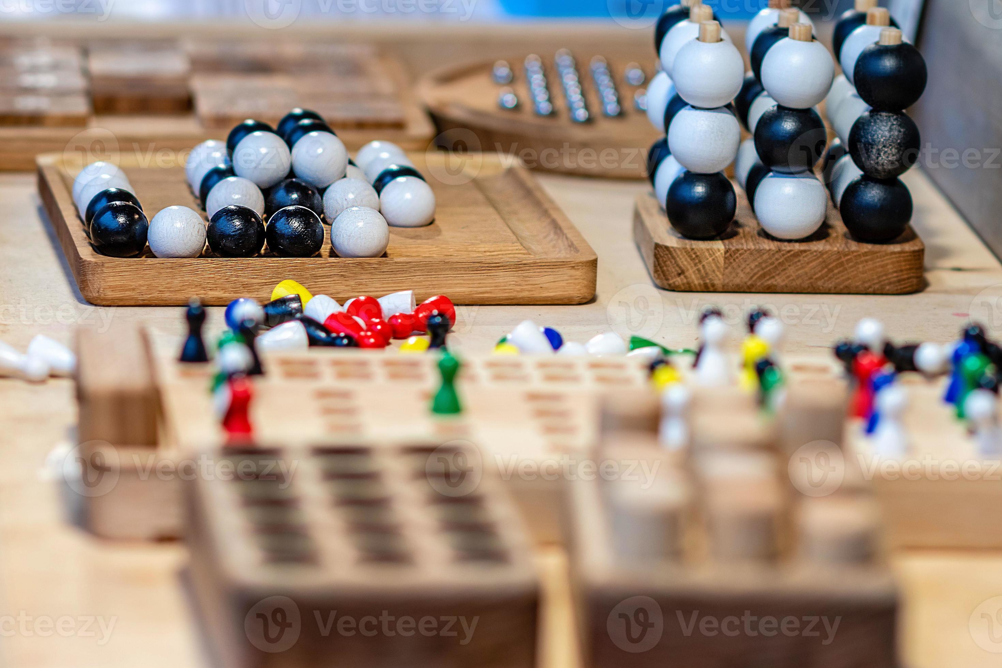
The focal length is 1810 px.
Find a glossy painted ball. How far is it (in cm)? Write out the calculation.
Location: (790, 139)
Edges: (755, 137), (826, 141)
Size in the image = sqrt((826 - 755)^2 + (141 - 137)^2) = 71 px
Real size ≈ 2.7 cm
Distance = focal length * real size / size in the image = 1810 * 2.7 / 71 = 68.8 cm
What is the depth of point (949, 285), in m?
0.711
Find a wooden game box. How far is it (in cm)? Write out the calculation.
Location: (429, 258)
Edges: (60, 242), (589, 246)
Size in the image = sqrt((589 - 60)^2 + (246 - 242)^2) = 529 px
Real size ≈ 19.5 cm
Distance = focal length * real size / size in the image = 1810 * 19.5 / 529 = 66.7 cm
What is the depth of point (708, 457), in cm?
46.1
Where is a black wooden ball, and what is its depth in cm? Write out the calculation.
Location: (876, 208)
Edges: (839, 208), (911, 208)
Size in the image = 911 - 839 = 72 px
Real size ≈ 2.7 cm
Distance = focal length * real size / size in the image = 1810 * 2.7 / 72 = 67.9 cm
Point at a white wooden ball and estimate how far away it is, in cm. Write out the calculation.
Location: (704, 139)
Edges: (668, 139), (741, 138)
Size in the image = sqrt((741 - 668)^2 + (139 - 138)^2) = 73 px
Real size ≈ 2.7 cm
Distance = focal length * real size / size in the image = 1810 * 2.7 / 73 = 66.9 cm
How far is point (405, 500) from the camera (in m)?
0.460
